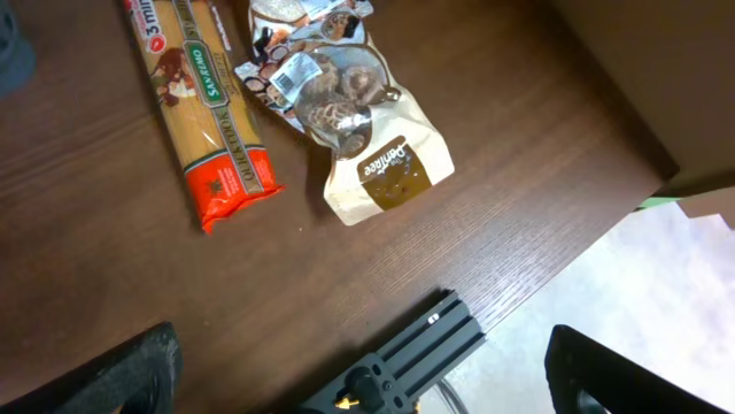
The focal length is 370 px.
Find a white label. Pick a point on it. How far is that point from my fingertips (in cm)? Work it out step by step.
Where the fingertips would meet: pixel (363, 343), depth: about 9.5 cm
White label: pixel (300, 69), depth: about 39.6 cm
Forward = object depth - fingertip depth = 39.6 - 9.5 = 30.1 cm
Right of the fingertips: about -6.8 cm
Down from the fingertips: about -18.0 cm
Straight-line distance = sqrt(forward^2 + right^2 + down^2) = sqrt(30.1^2 + (-6.8)^2 + (-18.0)^2) = 35.7 cm
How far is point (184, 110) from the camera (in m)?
0.360
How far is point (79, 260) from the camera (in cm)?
35.2
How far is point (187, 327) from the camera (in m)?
0.353
